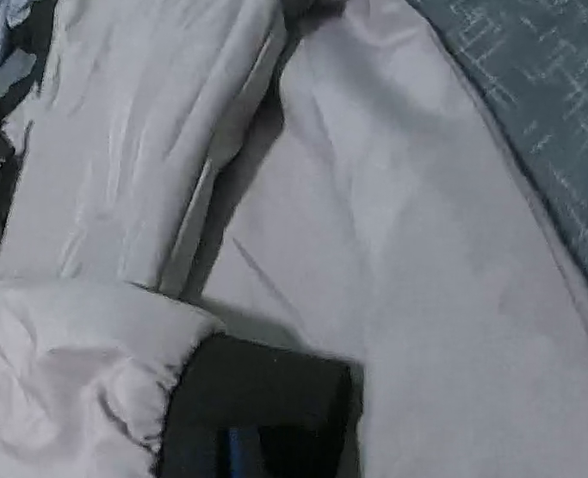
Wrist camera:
[INFO] depth order pixel (349, 375) vs pixel (157, 132) - farther: pixel (157, 132)
[INFO] pixel (157, 132) / pixel (399, 28) distance (mm): 89
[INFO] pixel (300, 231) depth estimate (mm): 159
[INFO] nearer the camera, pixel (356, 412) or pixel (536, 410): pixel (536, 410)
[INFO] pixel (399, 28) observed depth (mm): 163
